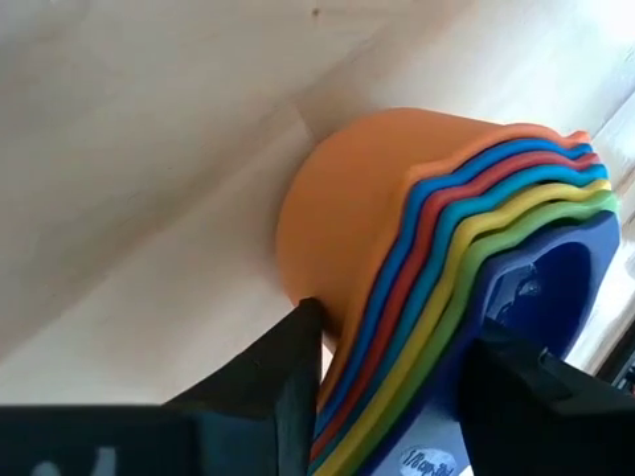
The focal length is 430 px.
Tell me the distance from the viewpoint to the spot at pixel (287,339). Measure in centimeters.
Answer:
8.1
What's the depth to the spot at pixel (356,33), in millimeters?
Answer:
126
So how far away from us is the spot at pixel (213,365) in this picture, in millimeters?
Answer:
143
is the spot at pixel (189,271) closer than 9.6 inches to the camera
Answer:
yep
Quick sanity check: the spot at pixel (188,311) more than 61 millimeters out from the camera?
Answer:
yep
